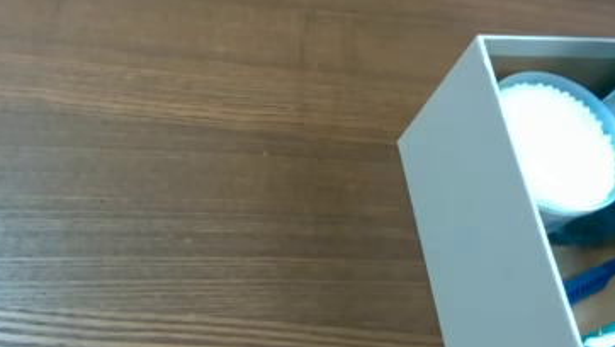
Question: For this image, is the surface at <262, 39> less than 20 centimetres away from the camera? Return a boolean.
Answer: false

Question: I'd like to know which is nearer the camera: the surface at <488, 123> or the surface at <282, 97>. Reply in plain English.
Answer: Looking at the surface at <488, 123> and the surface at <282, 97>, what sits nearer the lens is the surface at <488, 123>.

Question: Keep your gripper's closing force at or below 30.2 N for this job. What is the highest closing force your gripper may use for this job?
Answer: My gripper may use a closing force of up to 30.2 N.

Question: Where along the depth axis is the surface at <7, 288>, counting from the camera? Reply in plain English.
Answer: The z-distance from the camera to the surface at <7, 288> is 26.8 centimetres.

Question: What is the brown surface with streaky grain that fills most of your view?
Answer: A wooden tabletop

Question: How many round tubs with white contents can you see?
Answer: There is one round tub with white contents.

Question: What's the range from the camera to the jar at <556, 147>? Reply in plain English.
Answer: From the lens, the jar at <556, 147> is about 29.1 centimetres away.

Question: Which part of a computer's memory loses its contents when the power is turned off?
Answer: RAM

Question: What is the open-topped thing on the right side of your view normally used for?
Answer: Holding and storing small items

